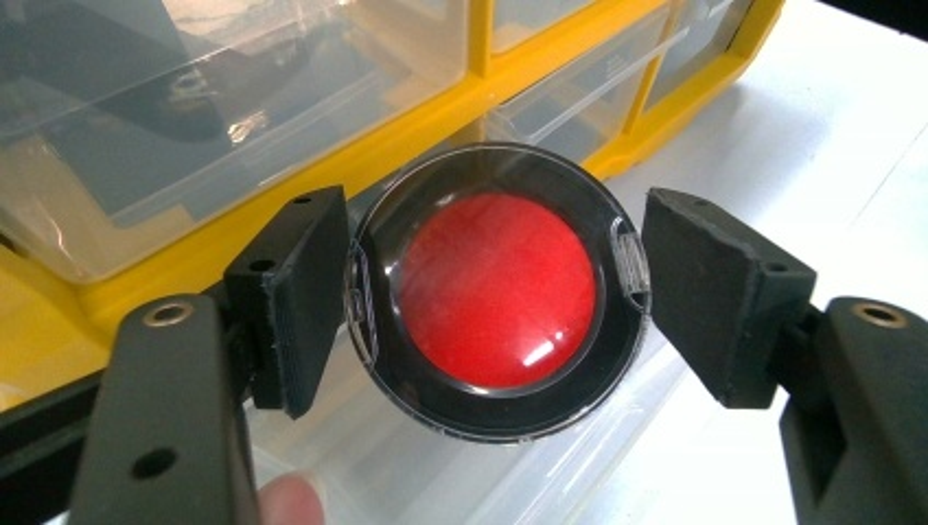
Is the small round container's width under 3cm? no
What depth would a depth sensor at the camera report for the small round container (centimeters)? 9.1cm
